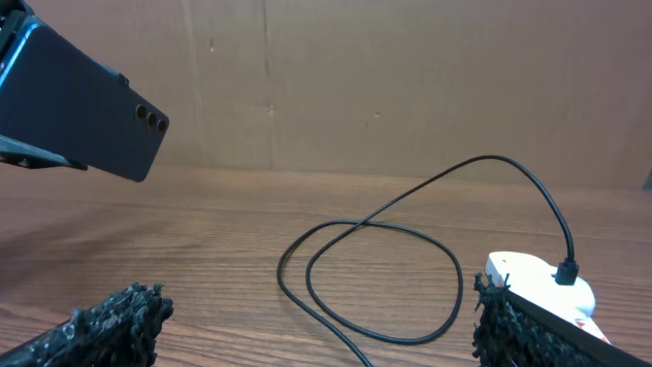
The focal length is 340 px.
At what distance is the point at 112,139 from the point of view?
29.3cm

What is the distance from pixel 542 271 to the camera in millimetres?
299

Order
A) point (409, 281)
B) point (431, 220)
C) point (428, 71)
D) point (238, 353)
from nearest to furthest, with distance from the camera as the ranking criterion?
point (238, 353) → point (409, 281) → point (431, 220) → point (428, 71)

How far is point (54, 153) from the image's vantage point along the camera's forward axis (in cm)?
24.7

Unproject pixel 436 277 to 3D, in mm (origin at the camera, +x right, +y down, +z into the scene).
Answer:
(124, 106, 376)

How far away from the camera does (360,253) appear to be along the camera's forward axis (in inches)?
16.44

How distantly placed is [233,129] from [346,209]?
0.913 feet

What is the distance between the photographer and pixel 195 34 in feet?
1.896

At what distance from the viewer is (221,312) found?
13.02 inches

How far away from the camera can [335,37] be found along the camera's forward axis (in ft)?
1.801

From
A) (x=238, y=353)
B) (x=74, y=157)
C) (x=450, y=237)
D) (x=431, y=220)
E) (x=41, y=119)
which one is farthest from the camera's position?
(x=431, y=220)

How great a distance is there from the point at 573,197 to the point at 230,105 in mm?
608

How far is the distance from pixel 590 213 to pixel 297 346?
1.564 ft

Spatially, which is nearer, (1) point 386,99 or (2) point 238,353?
(2) point 238,353

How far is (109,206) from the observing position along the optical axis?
52.4 centimetres

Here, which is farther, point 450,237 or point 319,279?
point 450,237

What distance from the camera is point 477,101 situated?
21.98 inches

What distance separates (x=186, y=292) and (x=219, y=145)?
35.6 centimetres

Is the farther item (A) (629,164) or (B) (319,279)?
(A) (629,164)

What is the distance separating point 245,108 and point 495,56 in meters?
0.431

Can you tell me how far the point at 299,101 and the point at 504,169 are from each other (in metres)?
0.386

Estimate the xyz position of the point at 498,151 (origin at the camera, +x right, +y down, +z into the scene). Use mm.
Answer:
(303, -57, 587)

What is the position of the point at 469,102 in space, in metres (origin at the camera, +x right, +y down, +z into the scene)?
(0.241, -0.136, 0.561)
